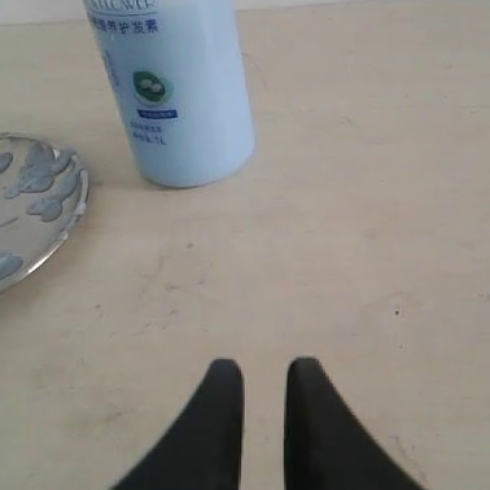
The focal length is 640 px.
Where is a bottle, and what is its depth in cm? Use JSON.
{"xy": [160, 3], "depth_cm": 35.4}
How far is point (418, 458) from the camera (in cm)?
26.7
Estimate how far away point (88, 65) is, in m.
0.613
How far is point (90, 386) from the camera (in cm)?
31.8
